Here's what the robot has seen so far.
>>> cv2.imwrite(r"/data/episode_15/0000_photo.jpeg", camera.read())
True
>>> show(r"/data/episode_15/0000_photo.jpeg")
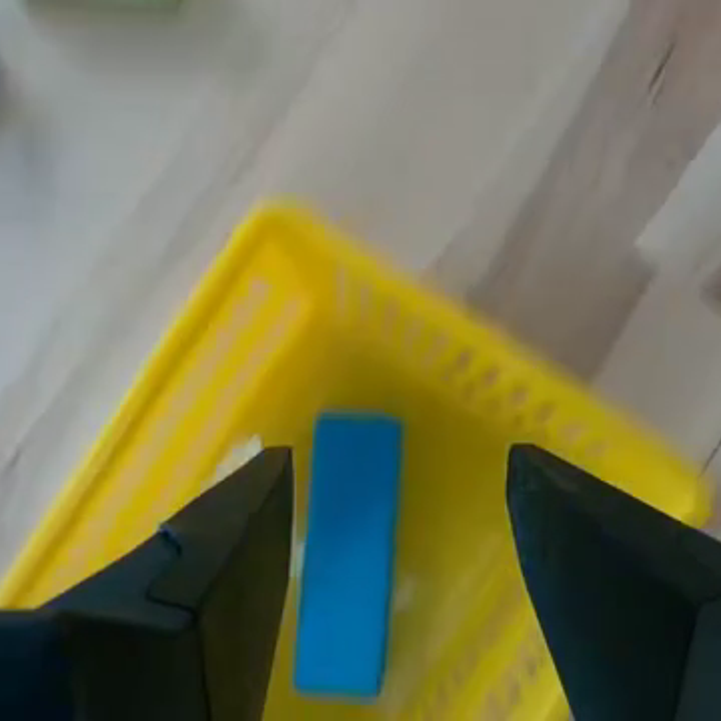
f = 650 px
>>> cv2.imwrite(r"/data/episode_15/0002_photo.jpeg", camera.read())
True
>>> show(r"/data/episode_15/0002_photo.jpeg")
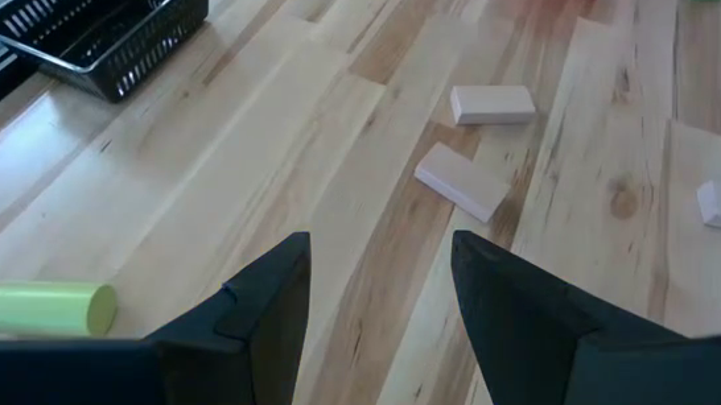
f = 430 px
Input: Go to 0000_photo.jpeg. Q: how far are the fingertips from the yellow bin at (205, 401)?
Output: 8.0 centimeters
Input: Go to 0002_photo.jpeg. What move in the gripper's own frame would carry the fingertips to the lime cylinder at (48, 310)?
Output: 17.6 centimeters left; 9.3 centimeters down; 9.8 centimeters forward
